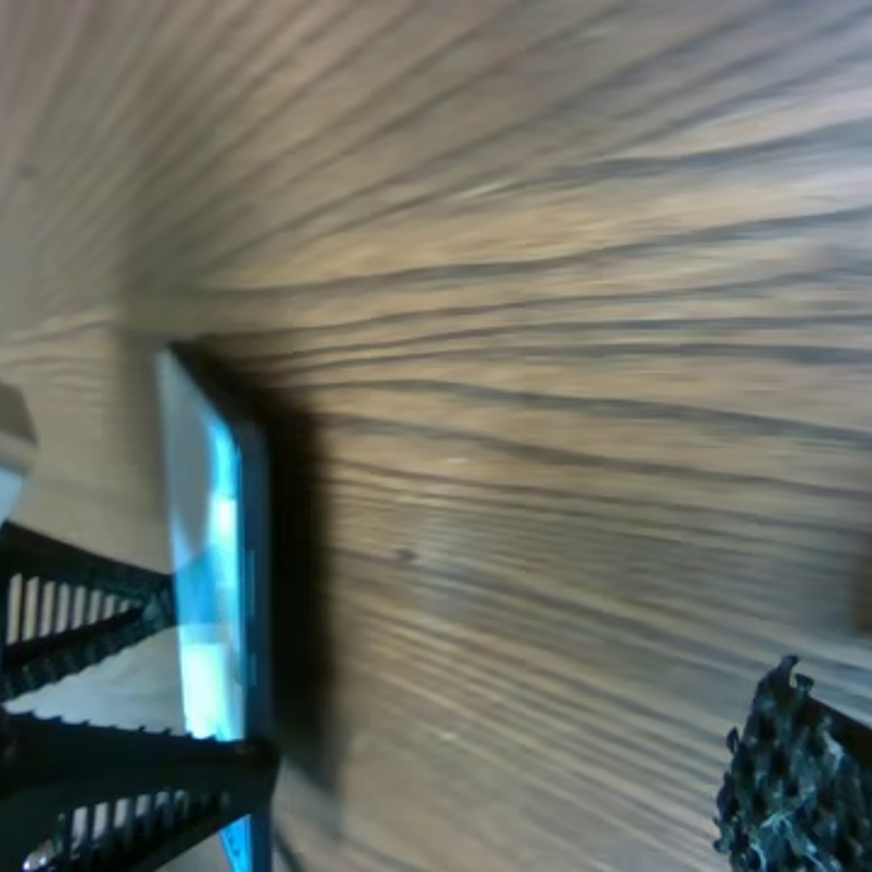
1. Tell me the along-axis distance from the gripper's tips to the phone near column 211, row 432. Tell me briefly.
4.5 in.
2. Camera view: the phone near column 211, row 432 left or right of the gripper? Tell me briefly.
I'd say left.
